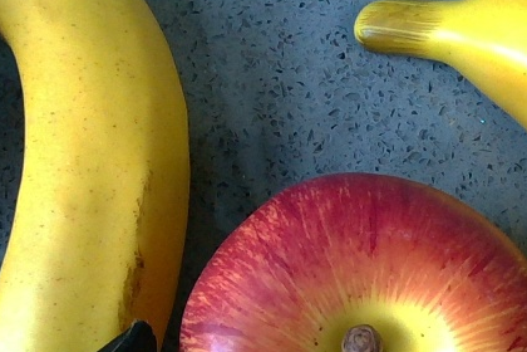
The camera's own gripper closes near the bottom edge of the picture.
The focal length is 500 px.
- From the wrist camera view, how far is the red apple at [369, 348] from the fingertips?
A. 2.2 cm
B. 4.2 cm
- A.
